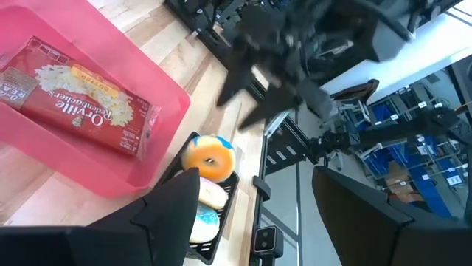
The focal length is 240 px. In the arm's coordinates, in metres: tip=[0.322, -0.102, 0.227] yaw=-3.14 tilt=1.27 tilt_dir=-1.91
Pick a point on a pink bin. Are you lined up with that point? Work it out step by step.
Pink bin: pixel (66, 22)
Where the gripper would land, going straight down: below the image
Offset right in the image ≈ -0.141 m
Offset up in the image ≈ 0.273 m
Image right, in the arm's axes = (cos(yaw), sin(yaw)) = (cos(-3.14), sin(-3.14)) = (-1.000, -0.002)
Image up, in the arm's axes = (-sin(yaw), cos(yaw)) = (0.002, -1.000)
Move = offset right × image right + offset up × image up = -0.141 × (-1.000, -0.002) + 0.273 × (0.002, -1.000) = (0.142, -0.273) m
Goal = tip + move = (0.322, -0.102) + (0.142, -0.273) = (0.464, -0.375) m
Distance to move = √(0.142² + (-0.273)²) = 0.308 m
Lined up (within 0.02 m)? 0.308 ≥ 0.02, so no
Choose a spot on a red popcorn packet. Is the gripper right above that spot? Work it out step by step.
Red popcorn packet: pixel (61, 94)
Where the gripper would land, going straight down: below the image
Offset right in the image ≈ -0.092 m
Offset up in the image ≈ 0.165 m
Image right, in the arm's axes = (cos(yaw), sin(yaw)) = (cos(-3.14), sin(-3.14)) = (-1.000, -0.002)
Image up, in the arm's axes = (-sin(yaw), cos(yaw)) = (0.002, -1.000)
Move = offset right × image right + offset up × image up = -0.092 × (-1.000, -0.002) + 0.165 × (0.002, -1.000) = (0.092, -0.165) m
Goal = tip + move = (0.322, -0.102) + (0.092, -0.165) = (0.414, -0.267) m
Distance to move = √(0.092² + (-0.165)²) = 0.189 m
Lined up (within 0.02 m)? 0.189 ≥ 0.02, so no
